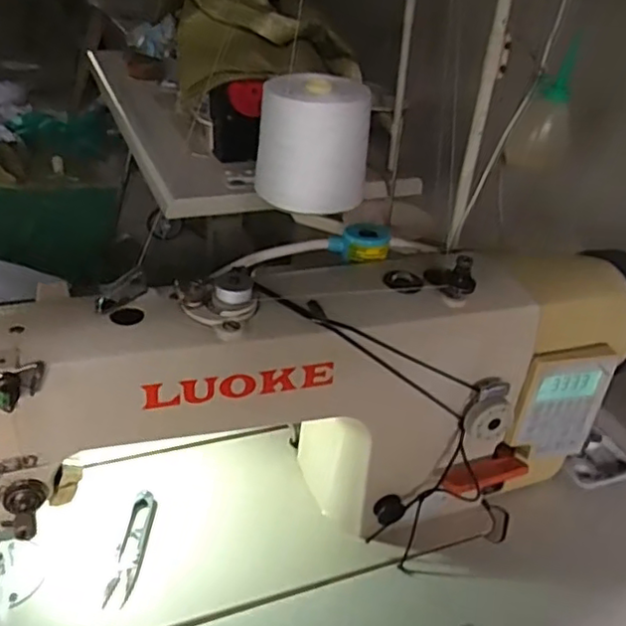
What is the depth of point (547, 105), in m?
0.720
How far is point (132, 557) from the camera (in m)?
0.506
